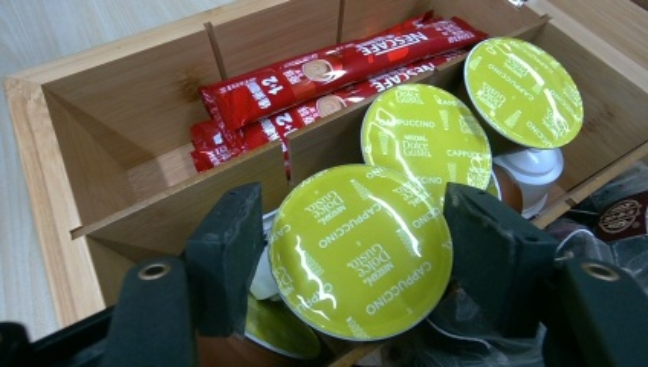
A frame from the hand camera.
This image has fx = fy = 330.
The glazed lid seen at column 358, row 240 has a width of 1.8 in.
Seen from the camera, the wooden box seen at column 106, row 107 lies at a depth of 5.8 in.
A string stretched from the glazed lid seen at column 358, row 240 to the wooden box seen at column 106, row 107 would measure 5.1 in.
